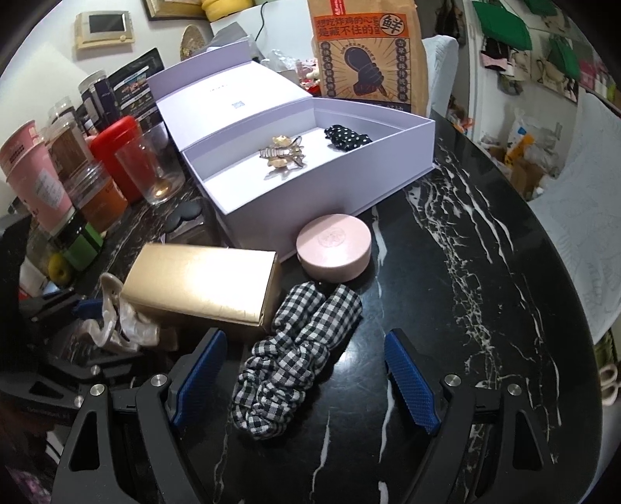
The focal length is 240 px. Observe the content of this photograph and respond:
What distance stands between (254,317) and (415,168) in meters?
0.203

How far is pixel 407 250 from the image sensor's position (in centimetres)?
16.3

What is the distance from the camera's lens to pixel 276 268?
13.3cm

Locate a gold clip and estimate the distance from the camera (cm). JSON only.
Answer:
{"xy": [283, 153], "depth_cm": 25.6}

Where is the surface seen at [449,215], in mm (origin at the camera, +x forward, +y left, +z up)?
(177, -124, 43)

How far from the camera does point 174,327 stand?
0.134 metres

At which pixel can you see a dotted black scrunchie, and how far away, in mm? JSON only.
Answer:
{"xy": [347, 138], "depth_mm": 253}

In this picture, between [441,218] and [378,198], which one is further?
[378,198]

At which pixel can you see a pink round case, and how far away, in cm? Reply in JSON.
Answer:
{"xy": [334, 246], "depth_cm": 14.9}

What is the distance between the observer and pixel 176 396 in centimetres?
6.5

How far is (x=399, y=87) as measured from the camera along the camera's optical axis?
0.796 ft

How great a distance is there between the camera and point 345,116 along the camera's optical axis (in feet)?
0.941

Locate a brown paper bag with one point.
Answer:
(369,50)

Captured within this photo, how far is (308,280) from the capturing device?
0.539 ft

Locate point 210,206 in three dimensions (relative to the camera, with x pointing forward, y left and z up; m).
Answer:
(0.181, 0.078, 0.047)

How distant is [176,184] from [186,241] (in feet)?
0.664

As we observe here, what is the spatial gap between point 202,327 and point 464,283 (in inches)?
6.64

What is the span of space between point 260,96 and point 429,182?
287mm

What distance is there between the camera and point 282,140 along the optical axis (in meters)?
0.260

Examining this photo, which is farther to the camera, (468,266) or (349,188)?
(349,188)

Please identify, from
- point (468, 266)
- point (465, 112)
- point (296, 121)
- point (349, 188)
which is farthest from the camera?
point (465, 112)

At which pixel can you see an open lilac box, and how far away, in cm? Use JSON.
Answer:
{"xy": [311, 182], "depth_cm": 15.2}

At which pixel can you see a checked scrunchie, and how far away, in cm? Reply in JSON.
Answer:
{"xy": [299, 349], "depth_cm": 11.2}
